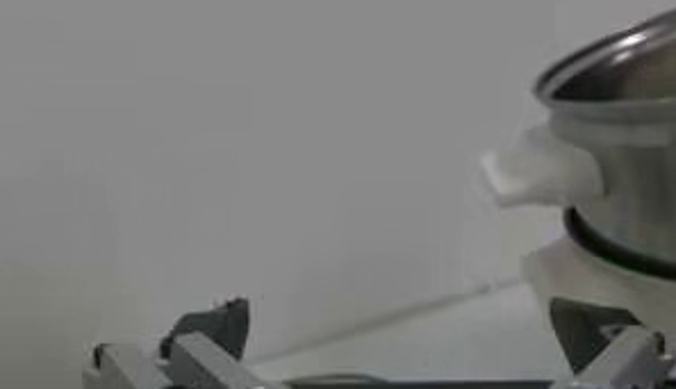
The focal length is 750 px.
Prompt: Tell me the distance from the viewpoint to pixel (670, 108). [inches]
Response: Approx. 10.2 in.

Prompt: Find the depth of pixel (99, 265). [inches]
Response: Approx. 28.9 in.

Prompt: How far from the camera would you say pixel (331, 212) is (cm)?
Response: Approx. 70.3 cm.

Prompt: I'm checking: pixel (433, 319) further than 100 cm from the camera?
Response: No.

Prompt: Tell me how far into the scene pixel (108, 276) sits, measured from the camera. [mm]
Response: Approx. 737 mm.

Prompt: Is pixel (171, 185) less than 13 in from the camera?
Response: No.

